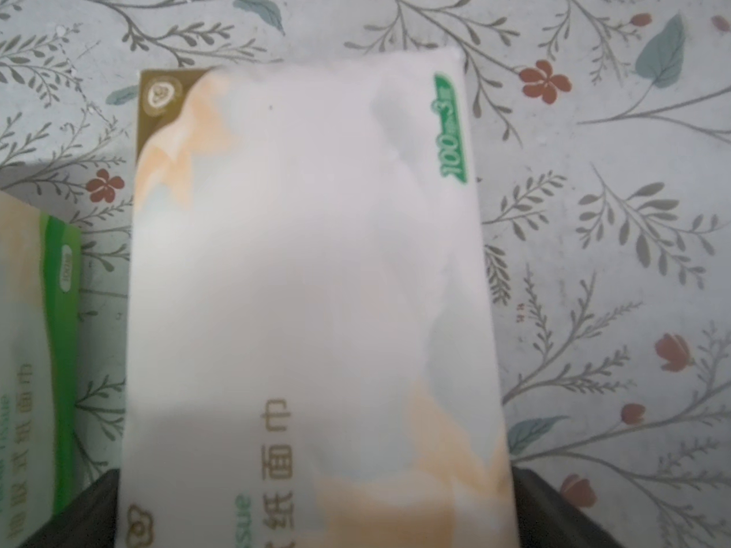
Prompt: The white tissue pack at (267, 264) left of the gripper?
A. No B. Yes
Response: B

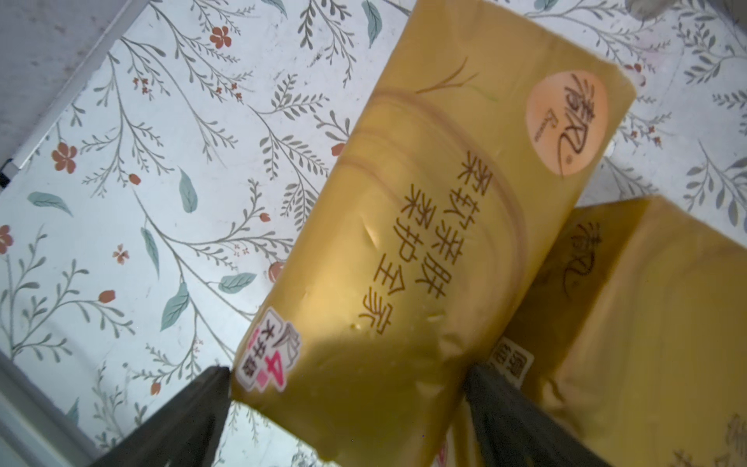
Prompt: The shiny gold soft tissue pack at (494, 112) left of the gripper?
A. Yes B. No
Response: B

